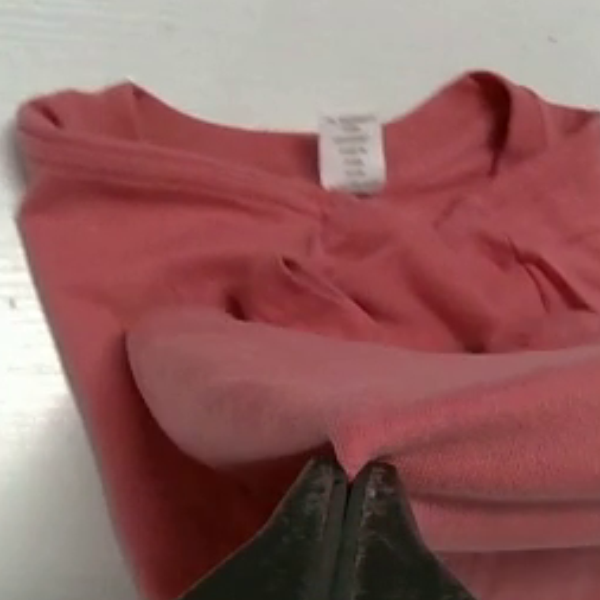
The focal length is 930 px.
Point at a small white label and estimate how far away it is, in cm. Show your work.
Position in the image: (354, 152)
Opposite edges: (318, 154), (383, 154)
Apparent size = 383 − 318 = 65 px
True size ≈ 2.6 cm
Depth = focal length × true size ÷ apparent size = 930 × 2.6 ÷ 65 = 37.2 cm
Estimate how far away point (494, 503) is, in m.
0.163
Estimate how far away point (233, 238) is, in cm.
33.2
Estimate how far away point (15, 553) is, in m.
0.288
